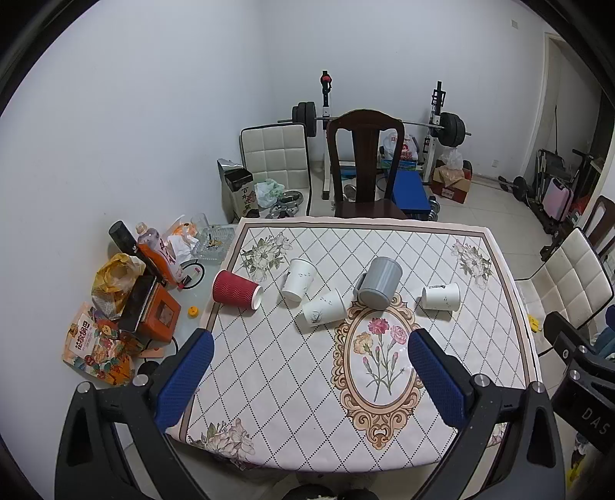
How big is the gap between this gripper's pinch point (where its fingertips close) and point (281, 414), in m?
0.394

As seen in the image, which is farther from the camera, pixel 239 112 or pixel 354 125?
pixel 239 112

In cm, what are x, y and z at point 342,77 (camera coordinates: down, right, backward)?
(-163.6, 29.6, -162.5)

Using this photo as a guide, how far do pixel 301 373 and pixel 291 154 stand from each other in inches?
47.88

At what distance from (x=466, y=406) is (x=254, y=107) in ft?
5.991

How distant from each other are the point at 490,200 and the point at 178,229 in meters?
2.795

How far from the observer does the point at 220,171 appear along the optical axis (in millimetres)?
1094

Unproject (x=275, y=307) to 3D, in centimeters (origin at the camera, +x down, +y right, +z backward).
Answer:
(11.4, -8.4, -57.4)

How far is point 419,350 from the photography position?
0.103 m

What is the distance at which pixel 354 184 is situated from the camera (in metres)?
2.127

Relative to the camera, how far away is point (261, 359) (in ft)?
1.603

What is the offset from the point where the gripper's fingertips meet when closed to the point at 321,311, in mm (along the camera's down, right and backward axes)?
(72, 26, -366)

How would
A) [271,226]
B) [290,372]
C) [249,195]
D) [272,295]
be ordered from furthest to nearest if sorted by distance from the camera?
[249,195] > [271,226] > [272,295] > [290,372]

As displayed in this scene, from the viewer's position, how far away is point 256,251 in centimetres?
69.9

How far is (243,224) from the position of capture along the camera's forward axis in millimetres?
786

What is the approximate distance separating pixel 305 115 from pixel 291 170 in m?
0.657

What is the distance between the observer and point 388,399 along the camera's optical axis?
0.407m

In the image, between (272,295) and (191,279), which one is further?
(191,279)

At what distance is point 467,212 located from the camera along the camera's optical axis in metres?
1.848

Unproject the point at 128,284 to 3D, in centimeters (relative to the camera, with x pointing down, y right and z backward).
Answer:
(5.9, -46.8, -47.9)

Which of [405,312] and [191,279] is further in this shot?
[191,279]

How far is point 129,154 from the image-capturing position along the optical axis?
0.499 meters

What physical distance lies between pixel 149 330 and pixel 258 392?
0.302m

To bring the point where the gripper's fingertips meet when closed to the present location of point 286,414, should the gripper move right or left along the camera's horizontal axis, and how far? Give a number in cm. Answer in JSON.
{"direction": "left", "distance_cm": 4.6}

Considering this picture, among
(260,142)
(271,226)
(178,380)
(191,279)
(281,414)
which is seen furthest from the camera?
(260,142)

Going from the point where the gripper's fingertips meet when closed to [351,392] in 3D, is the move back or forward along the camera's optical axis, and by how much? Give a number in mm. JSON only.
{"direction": "forward", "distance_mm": 297}

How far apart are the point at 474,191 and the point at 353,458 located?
2.713 meters
